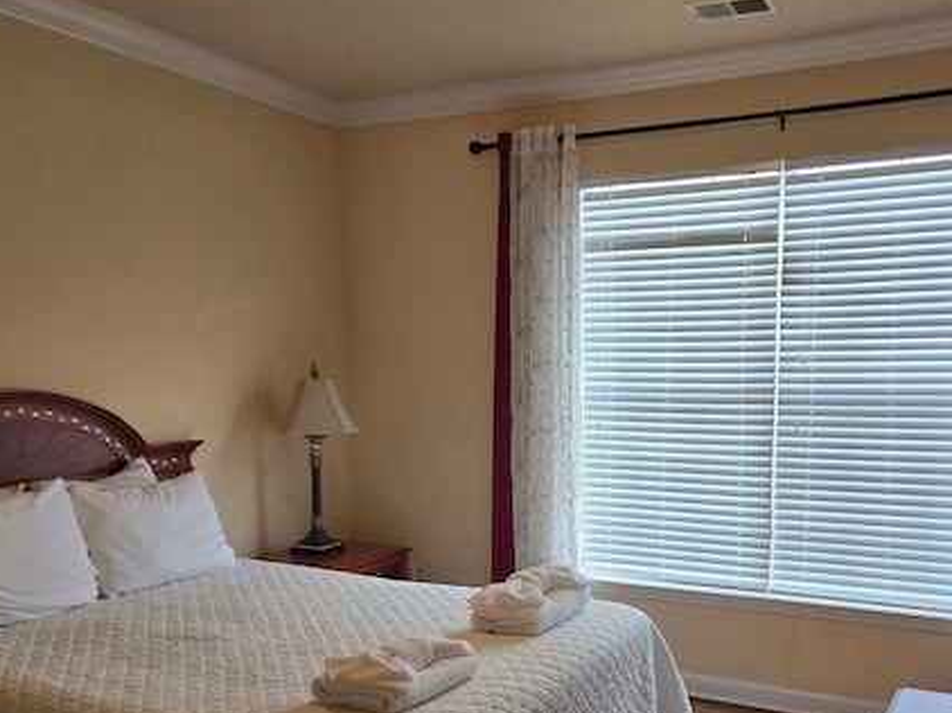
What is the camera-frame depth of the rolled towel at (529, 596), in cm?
274.2
